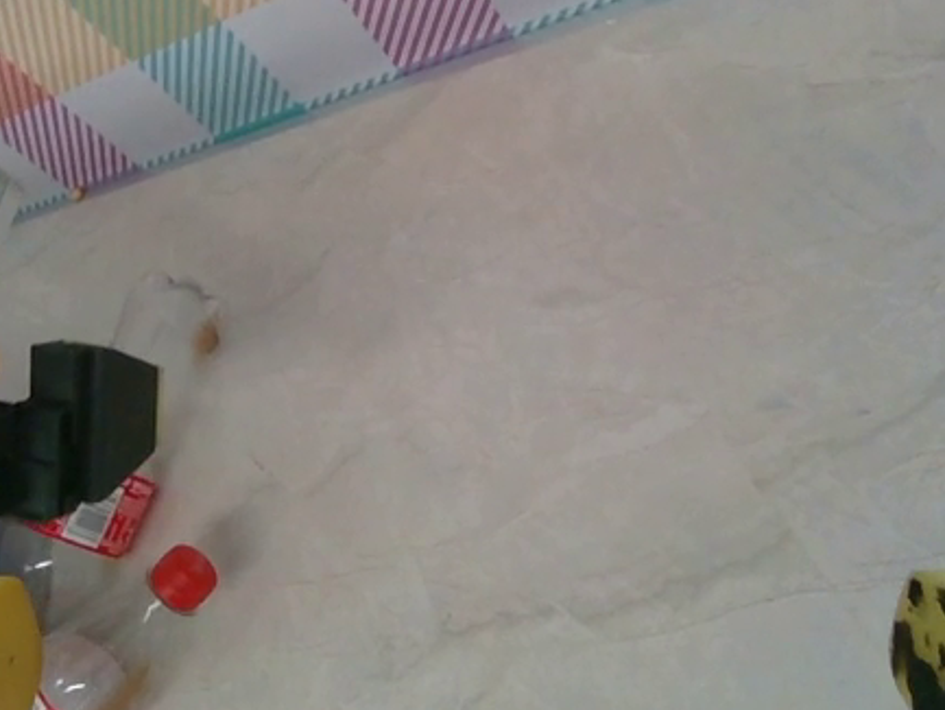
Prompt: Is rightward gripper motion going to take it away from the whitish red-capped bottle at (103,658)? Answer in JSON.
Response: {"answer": true}

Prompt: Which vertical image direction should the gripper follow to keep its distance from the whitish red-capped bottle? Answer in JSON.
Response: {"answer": "up"}

